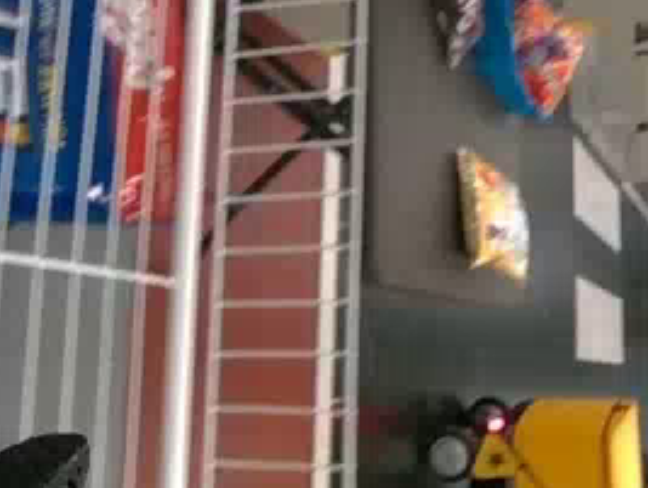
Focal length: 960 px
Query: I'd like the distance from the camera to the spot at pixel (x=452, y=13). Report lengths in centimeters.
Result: 142.7 cm.
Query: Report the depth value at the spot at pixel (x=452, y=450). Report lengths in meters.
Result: 3.360 m.
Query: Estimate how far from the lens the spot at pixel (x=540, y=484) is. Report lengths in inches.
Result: 127.9 in.
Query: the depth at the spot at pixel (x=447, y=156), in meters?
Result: 1.447 m.
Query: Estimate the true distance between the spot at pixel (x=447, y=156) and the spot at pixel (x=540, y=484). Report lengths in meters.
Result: 2.113 m.
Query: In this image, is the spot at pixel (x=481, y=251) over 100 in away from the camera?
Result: No.
